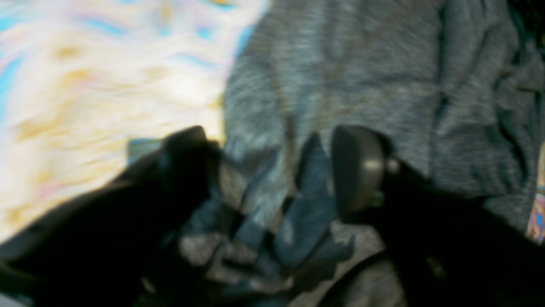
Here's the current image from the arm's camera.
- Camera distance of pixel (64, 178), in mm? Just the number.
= 85
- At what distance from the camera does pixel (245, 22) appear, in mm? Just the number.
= 112
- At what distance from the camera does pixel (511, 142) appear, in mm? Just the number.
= 163
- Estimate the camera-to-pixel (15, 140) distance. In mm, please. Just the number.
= 80
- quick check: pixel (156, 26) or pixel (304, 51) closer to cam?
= pixel (156, 26)
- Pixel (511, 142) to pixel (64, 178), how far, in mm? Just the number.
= 260
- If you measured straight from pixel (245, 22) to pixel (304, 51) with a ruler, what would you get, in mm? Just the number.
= 35
